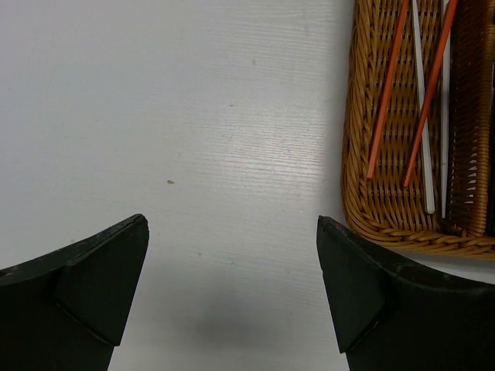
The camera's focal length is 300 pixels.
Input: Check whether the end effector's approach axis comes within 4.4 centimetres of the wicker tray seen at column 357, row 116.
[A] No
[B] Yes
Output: [A]
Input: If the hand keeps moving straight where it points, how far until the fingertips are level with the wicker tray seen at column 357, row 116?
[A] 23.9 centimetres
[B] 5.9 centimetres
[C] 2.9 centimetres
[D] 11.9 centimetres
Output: [D]
